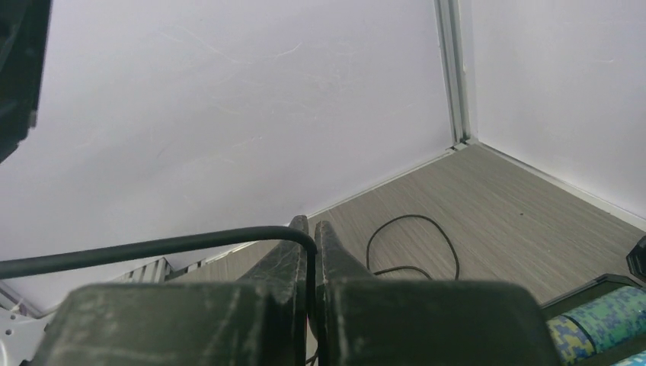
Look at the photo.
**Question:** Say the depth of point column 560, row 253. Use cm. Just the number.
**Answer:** 42.6

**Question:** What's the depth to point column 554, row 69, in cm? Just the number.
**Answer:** 47.5

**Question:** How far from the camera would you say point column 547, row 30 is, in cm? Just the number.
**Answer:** 46.2

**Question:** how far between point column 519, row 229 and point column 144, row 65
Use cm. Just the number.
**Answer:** 64.9

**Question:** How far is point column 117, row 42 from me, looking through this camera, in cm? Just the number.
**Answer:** 52.5

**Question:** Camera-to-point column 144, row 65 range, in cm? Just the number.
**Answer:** 54.9

